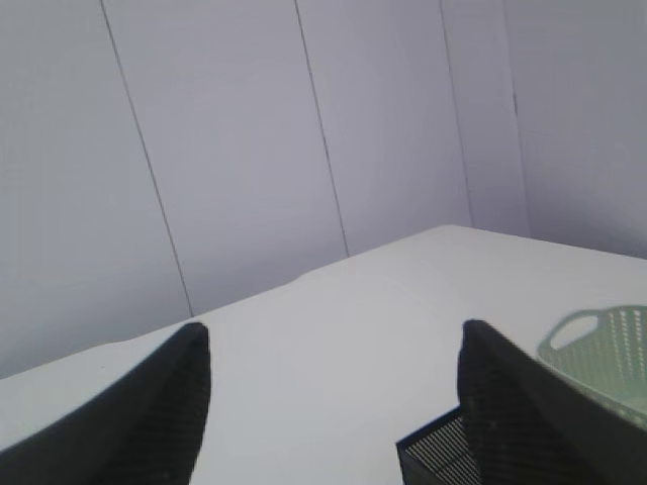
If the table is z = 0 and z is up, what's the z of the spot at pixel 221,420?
Its height is 0.000 m.
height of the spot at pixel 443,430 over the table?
Its height is 0.099 m.
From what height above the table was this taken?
The camera is at 0.339 m.
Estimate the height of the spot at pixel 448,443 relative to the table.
It's 0.088 m up.
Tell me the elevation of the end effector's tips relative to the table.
I'd estimate 0.280 m.
